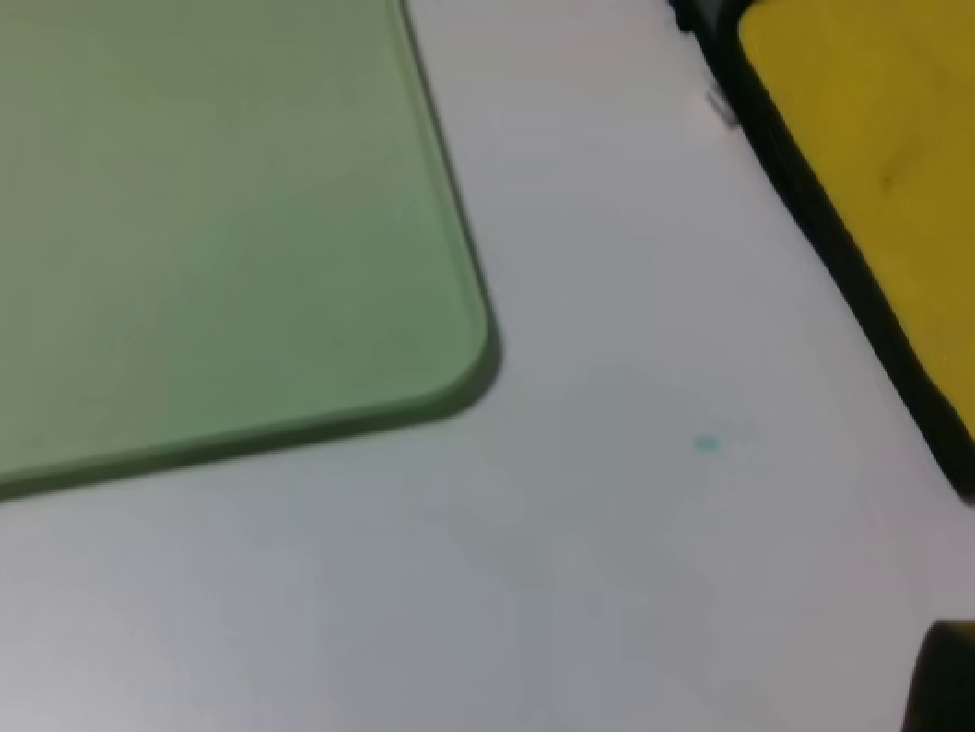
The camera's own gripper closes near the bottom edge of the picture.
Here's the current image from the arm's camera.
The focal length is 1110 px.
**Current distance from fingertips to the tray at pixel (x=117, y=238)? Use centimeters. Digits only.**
38.6

